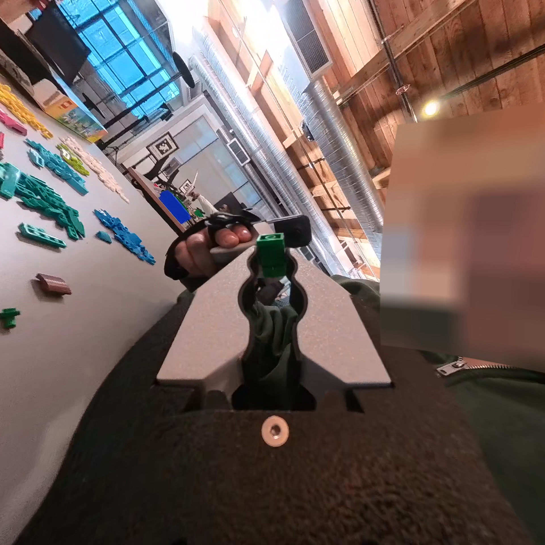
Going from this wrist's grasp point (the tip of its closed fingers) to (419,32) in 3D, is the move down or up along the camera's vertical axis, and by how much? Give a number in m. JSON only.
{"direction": "up", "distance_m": 1.909}

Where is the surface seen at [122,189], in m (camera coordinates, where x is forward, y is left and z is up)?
(0.629, 0.412, 0.229)

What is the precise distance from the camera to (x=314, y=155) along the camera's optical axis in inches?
186.19

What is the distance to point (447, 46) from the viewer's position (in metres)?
2.04

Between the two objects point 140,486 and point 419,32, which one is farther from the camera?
point 419,32

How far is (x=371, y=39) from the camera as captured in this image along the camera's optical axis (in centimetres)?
250.8

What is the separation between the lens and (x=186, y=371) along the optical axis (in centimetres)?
6.5

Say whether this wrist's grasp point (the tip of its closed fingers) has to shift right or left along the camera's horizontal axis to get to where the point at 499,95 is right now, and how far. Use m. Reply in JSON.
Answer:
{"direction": "right", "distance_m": 1.975}

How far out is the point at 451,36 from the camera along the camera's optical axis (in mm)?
1979

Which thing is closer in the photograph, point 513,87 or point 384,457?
point 384,457

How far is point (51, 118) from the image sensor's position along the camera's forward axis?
0.51 metres

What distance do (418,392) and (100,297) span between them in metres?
0.24

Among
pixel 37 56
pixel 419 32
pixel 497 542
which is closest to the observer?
pixel 497 542

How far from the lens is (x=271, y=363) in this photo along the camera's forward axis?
37.3 cm

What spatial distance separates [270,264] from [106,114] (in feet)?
20.48

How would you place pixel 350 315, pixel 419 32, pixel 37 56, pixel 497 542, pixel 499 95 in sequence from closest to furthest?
pixel 497 542, pixel 350 315, pixel 37 56, pixel 419 32, pixel 499 95

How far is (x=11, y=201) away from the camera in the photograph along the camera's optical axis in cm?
19.4

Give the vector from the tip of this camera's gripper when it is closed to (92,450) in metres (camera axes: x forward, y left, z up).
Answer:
(-0.102, 0.039, -0.054)

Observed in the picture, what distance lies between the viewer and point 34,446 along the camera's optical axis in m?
0.09

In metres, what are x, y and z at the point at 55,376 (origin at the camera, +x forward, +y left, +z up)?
(0.121, 0.115, -0.055)

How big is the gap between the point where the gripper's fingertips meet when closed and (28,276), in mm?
165

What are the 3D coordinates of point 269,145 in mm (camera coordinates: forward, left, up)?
(4810, 57, 2666)

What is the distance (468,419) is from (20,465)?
30.9 cm

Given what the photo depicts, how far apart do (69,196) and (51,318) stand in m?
0.24

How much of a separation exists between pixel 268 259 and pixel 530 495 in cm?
24.9

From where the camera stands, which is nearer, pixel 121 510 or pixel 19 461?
pixel 121 510

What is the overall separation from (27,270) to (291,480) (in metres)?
0.21
